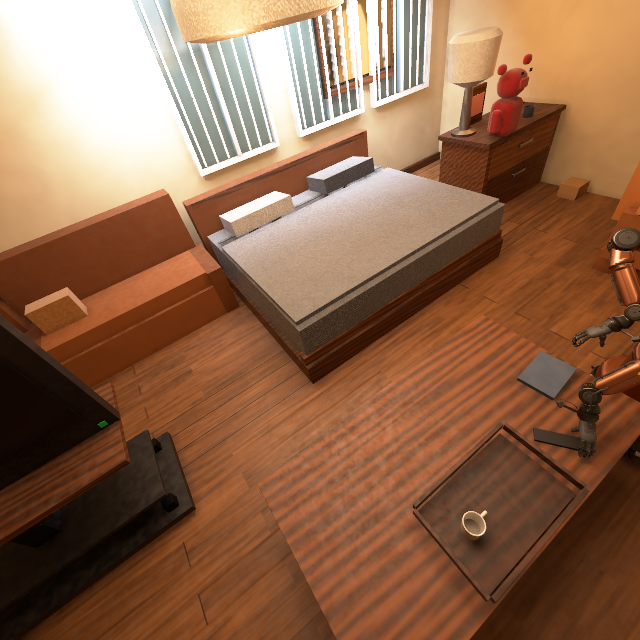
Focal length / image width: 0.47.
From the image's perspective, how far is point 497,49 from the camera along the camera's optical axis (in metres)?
2.523

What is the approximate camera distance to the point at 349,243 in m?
2.470

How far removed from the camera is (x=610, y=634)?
3.991 feet

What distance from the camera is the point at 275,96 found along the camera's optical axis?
299.8cm

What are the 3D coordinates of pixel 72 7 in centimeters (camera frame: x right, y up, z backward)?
(-159.6, 201.5, -205.8)

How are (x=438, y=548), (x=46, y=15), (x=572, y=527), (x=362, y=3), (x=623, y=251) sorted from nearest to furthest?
(x=438, y=548) → (x=623, y=251) → (x=572, y=527) → (x=46, y=15) → (x=362, y=3)

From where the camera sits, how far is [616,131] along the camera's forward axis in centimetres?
292.9

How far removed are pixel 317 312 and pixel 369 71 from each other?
291.9 cm

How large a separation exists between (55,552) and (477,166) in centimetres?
404.7

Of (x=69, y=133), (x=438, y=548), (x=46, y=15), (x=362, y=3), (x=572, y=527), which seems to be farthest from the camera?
(x=362, y=3)

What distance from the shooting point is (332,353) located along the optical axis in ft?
7.201

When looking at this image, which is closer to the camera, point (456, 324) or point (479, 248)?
point (456, 324)

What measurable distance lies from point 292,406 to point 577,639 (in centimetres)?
163.1

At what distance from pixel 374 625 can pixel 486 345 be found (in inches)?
50.84

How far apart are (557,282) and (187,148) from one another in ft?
10.813

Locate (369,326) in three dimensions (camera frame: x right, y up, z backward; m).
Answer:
(0.358, -0.047, -2.306)

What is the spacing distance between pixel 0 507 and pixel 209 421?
1.049 metres

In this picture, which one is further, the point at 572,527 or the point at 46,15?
the point at 46,15

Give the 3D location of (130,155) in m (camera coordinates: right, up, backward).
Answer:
(-1.553, 1.348, -2.615)

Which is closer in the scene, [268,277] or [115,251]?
[268,277]

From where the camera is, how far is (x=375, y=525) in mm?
1214

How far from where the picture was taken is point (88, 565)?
1.634 metres

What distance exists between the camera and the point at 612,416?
1.338 meters
